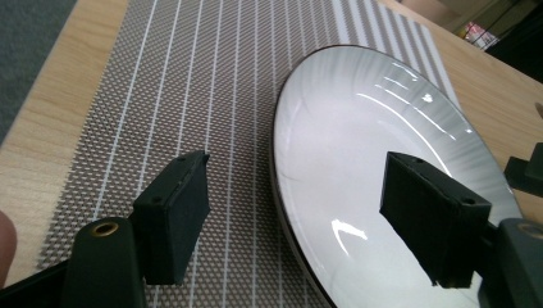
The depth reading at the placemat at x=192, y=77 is 14.8 centimeters.
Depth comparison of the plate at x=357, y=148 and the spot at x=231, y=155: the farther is the plate at x=357, y=148.
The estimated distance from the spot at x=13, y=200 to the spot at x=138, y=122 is 5.2 centimeters.
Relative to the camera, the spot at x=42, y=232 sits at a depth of 9.5 centimeters.
